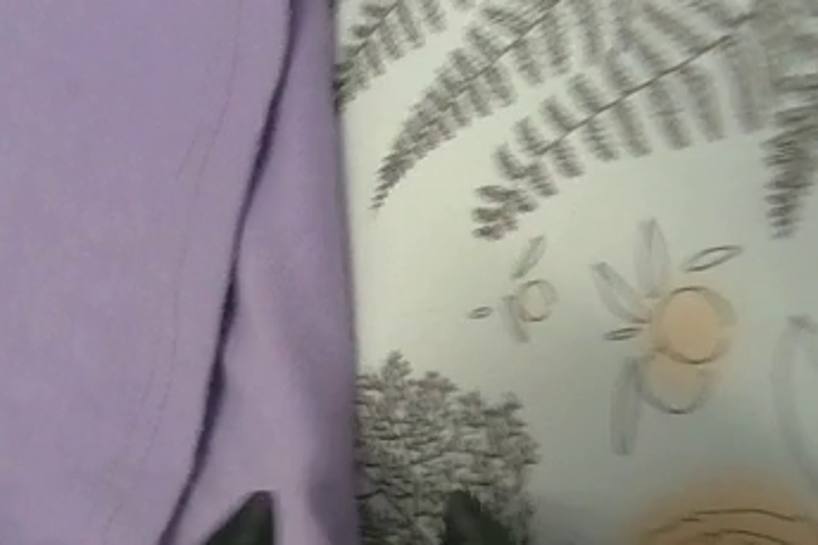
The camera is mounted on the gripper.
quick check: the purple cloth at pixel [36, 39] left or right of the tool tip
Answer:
Should be left.
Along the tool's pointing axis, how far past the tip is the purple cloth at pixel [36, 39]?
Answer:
The purple cloth at pixel [36, 39] is 0.125 meters ahead.
